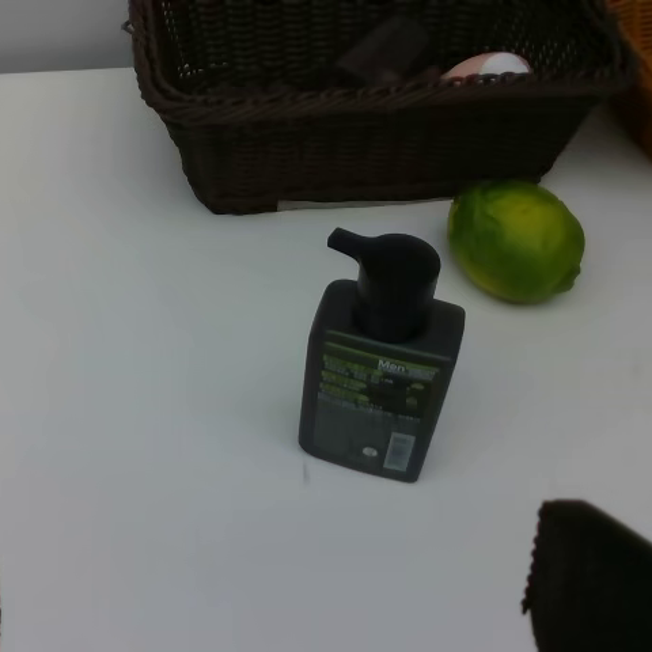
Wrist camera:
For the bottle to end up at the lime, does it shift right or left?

right

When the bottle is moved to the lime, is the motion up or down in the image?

up

